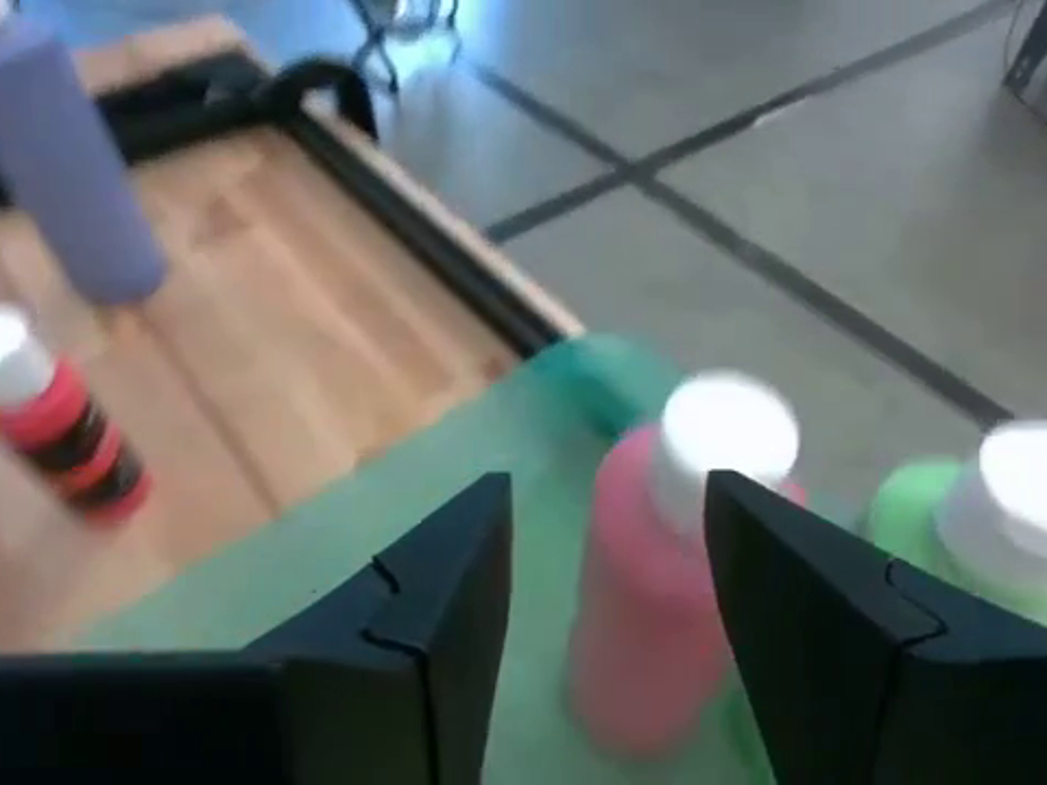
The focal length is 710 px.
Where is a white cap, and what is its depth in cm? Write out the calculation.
Position in the image: (727, 426)
Opposite edges: (650, 484), (781, 401)
Size in pixels = √((781 − 650)² + (484 − 401)²) = 155 px
Physical size ≈ 3.1 cm
Depth = focal length × physical size ÷ size in pixels = 710 × 3.1 ÷ 155 = 14.2 cm
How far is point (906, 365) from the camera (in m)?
1.543
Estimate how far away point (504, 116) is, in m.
2.122
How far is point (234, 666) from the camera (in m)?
0.034
